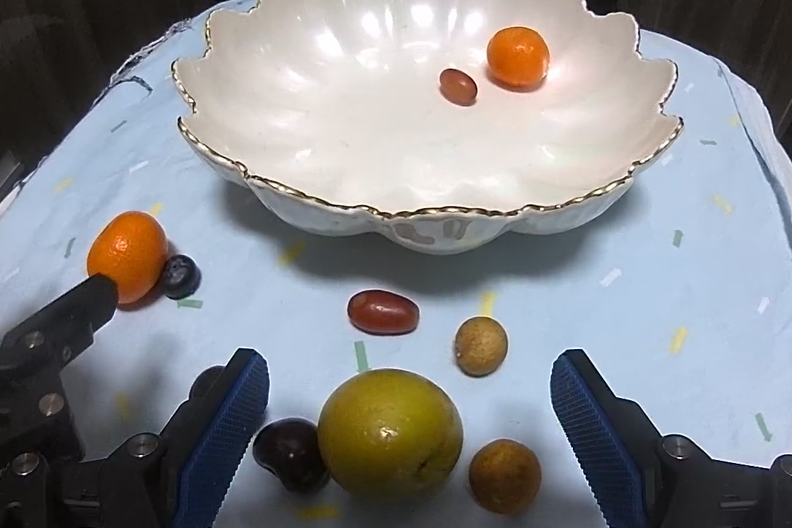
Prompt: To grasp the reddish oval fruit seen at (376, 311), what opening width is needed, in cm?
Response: 1.9 cm

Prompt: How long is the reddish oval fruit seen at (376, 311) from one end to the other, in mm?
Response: 30 mm

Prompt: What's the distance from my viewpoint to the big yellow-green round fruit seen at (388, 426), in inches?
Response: 4.9 in

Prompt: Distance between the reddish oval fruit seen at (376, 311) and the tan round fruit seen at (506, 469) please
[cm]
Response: 8.3 cm

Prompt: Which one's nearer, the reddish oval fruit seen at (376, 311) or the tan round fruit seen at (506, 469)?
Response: the tan round fruit

